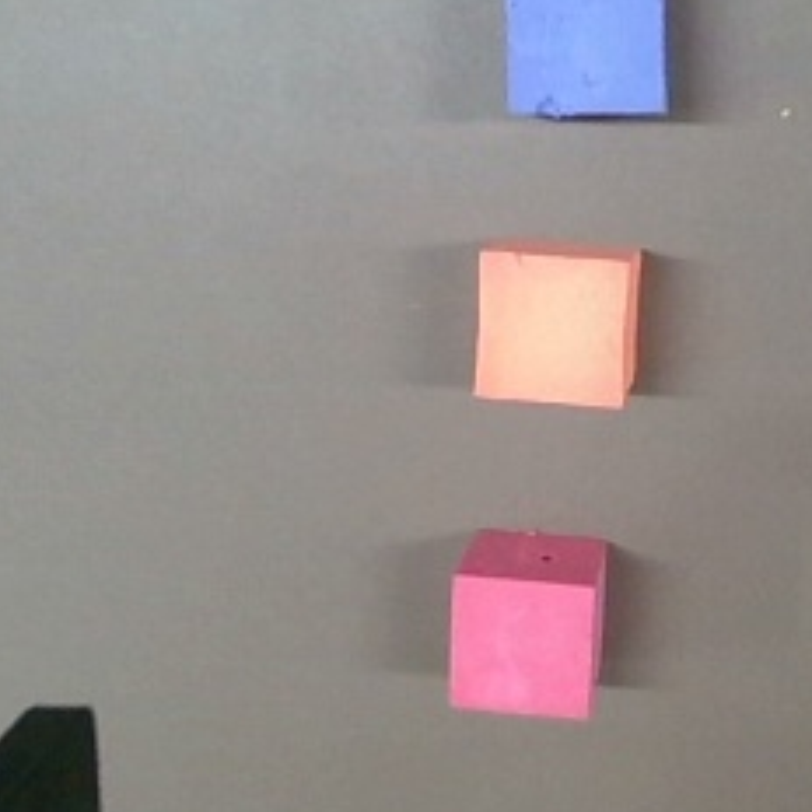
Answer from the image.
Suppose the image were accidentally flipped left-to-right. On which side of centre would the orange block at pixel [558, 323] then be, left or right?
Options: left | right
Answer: left
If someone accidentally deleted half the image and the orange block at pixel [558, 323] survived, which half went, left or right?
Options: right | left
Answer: left
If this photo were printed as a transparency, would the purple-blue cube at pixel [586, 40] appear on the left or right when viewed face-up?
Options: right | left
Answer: right
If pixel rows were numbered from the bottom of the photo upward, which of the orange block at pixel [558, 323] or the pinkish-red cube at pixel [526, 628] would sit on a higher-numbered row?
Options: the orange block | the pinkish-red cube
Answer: the orange block
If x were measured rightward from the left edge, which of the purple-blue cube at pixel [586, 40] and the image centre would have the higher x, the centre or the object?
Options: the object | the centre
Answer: the object
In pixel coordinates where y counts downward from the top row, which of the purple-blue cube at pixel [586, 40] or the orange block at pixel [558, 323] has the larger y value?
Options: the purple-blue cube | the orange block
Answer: the orange block
